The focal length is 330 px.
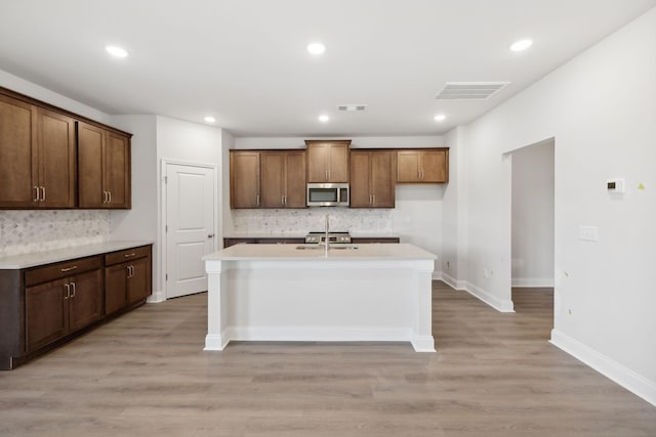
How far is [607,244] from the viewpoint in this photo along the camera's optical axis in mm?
2600

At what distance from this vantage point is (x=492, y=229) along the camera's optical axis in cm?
441

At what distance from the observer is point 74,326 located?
325 centimetres

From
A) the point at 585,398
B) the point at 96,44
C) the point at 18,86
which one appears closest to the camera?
the point at 585,398

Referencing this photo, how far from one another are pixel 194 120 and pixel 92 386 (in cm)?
368

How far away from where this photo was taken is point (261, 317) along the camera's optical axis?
3.30 metres

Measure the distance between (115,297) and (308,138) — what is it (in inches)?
149

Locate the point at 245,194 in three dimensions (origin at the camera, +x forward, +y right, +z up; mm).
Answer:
(5676, -1423, 406)

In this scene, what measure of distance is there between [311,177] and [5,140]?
145 inches

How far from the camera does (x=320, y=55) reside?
289cm

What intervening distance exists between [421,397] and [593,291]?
1737mm

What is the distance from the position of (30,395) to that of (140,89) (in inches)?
119

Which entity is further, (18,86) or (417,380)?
(18,86)

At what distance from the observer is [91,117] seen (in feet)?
14.4

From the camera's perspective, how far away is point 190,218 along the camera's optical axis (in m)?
4.98

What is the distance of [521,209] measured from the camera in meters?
5.42

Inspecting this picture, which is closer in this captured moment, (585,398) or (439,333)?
(585,398)

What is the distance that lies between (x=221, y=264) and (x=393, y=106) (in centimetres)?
290

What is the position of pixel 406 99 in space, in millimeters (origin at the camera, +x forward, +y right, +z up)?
(4020, 957, 1452)

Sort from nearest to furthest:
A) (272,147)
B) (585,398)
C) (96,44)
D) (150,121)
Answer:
(585,398)
(96,44)
(150,121)
(272,147)

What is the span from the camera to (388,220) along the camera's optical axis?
600 cm

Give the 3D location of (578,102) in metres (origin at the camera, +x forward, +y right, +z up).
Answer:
(2.90, 2.21, 1.02)
